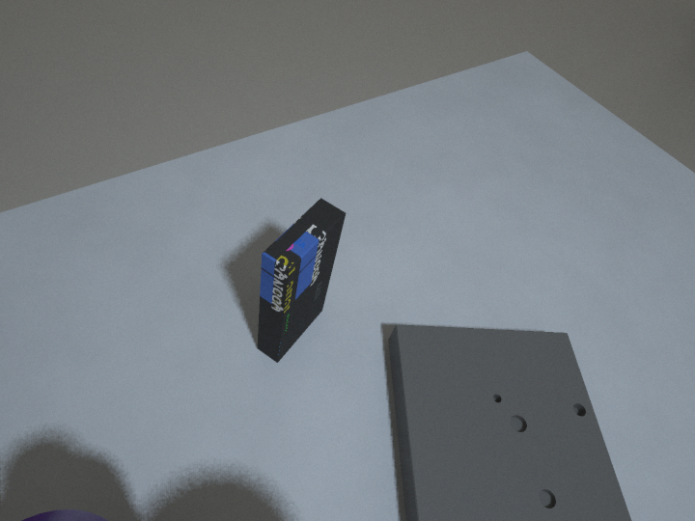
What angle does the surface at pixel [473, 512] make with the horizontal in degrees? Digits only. 0
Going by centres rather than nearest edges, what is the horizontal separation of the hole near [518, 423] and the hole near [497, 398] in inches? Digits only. 0.6
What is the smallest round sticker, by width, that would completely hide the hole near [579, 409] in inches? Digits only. 0.3
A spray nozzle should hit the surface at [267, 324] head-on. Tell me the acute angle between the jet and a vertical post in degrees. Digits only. 90
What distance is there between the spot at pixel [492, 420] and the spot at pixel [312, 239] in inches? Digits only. 5.2
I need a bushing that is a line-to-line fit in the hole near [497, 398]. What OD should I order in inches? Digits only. 0.2
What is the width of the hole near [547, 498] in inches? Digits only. 0.3
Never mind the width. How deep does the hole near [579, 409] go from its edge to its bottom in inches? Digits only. 0.2
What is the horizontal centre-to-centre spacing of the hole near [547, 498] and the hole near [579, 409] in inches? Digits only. 2.1
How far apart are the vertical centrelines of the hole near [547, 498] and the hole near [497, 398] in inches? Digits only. 2.0
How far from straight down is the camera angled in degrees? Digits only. 38
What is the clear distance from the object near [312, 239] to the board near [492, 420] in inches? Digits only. 1.7
